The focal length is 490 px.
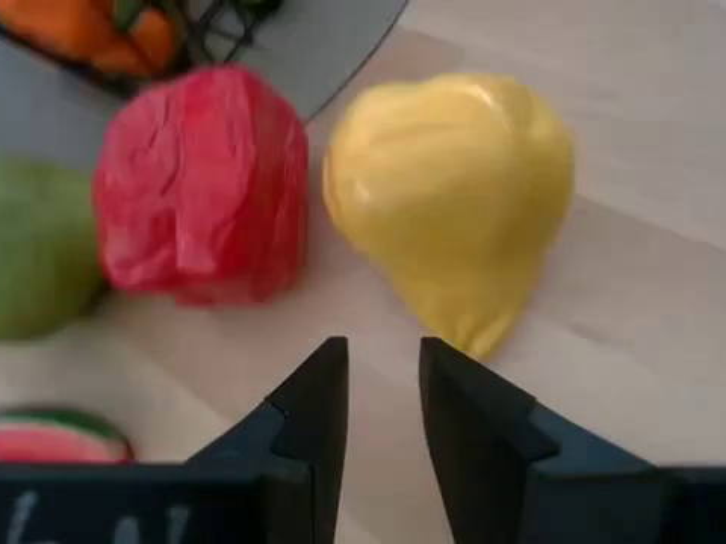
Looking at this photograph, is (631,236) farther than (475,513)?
Yes

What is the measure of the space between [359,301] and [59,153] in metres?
0.20

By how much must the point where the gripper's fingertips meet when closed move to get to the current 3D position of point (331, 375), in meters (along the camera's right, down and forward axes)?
(-0.012, -0.001, -0.027)

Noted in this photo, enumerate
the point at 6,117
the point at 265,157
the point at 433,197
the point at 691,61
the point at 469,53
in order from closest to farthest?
1. the point at 433,197
2. the point at 265,157
3. the point at 691,61
4. the point at 469,53
5. the point at 6,117

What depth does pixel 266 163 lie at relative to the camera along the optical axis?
6.18 inches

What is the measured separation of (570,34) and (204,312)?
0.628ft

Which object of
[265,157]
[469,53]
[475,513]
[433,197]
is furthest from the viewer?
[469,53]

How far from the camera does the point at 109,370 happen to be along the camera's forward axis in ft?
0.69

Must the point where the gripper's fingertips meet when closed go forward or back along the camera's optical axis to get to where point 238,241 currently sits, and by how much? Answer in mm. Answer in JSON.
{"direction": "forward", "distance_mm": 41}

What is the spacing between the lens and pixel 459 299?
152mm

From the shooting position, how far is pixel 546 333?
16.7 centimetres

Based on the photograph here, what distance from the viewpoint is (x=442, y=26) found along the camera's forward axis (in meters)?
0.22

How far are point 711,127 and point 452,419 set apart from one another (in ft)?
0.53

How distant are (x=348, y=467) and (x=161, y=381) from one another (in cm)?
8.8

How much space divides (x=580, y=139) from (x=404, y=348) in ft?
0.34

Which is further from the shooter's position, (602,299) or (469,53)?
(469,53)

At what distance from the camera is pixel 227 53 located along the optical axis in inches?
9.72

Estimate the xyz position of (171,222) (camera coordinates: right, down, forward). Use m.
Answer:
(-0.060, -0.015, 0.150)

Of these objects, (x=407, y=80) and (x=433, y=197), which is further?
(x=407, y=80)

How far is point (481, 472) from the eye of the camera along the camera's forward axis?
0.237ft

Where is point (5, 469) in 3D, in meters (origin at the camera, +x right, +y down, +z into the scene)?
(-0.025, 0.014, 0.033)

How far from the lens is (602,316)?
164 millimetres

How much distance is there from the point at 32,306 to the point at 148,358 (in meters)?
0.05

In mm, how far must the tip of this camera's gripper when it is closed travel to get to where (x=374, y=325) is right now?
75

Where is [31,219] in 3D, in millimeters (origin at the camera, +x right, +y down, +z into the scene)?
(-122, -19, 174)

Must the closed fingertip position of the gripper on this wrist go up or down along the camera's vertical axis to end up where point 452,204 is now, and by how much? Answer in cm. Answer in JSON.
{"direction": "up", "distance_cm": 3.7}

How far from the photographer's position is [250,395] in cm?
18.8
